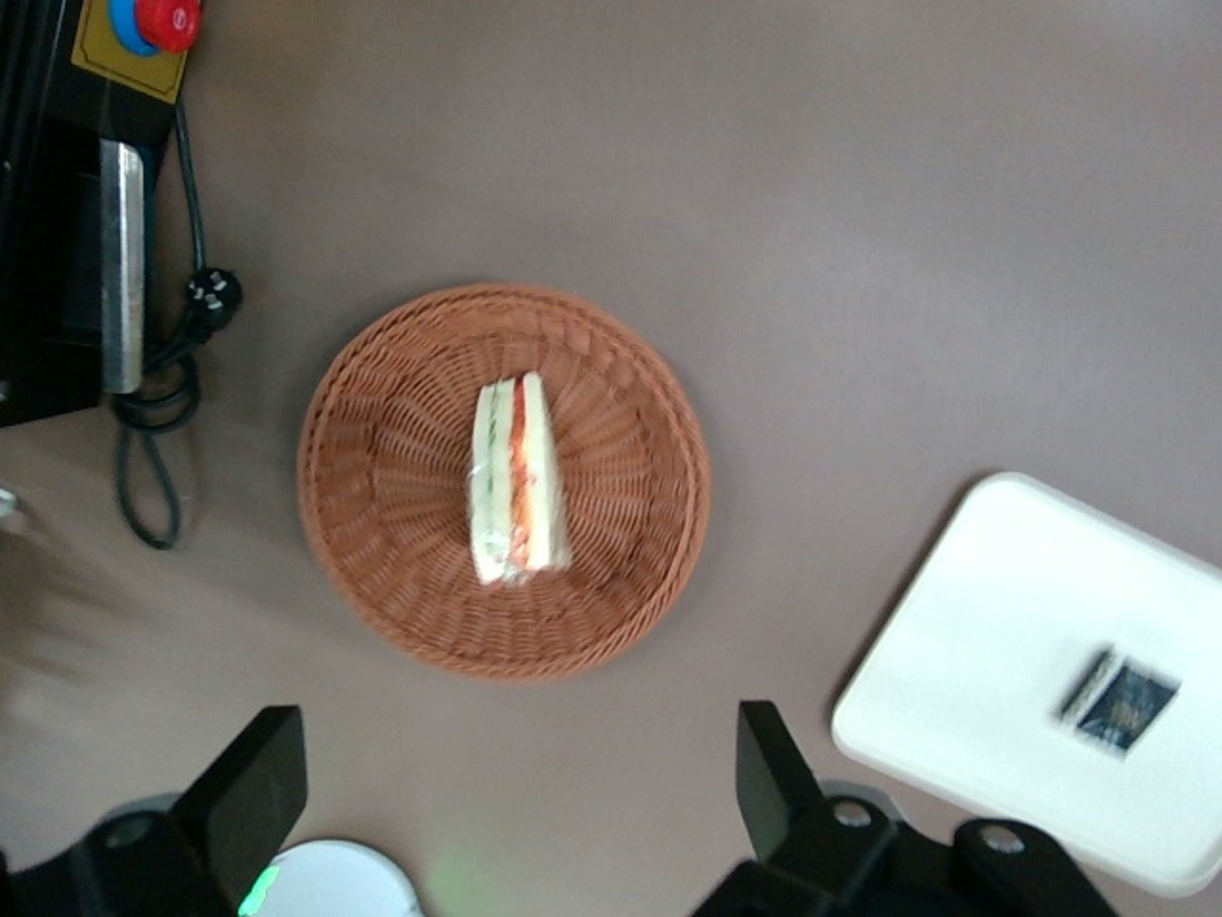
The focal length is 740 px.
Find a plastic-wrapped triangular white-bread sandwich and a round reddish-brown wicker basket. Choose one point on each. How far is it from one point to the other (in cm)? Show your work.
Plastic-wrapped triangular white-bread sandwich: at (520, 535), depth: about 45.8 cm
Round reddish-brown wicker basket: at (384, 459), depth: about 56.4 cm
Difference in the image plane: about 12.7 cm
Depth difference = 56.4 - 45.8 = 10.6 cm
Straight-line distance = sqrt(difference in the image plane^2 + depth difference^2) = sqrt(12.7^2 + 10.6^2) = 16.5 cm
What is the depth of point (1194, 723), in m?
0.617
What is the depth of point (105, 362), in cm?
46.0
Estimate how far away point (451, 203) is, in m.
0.530
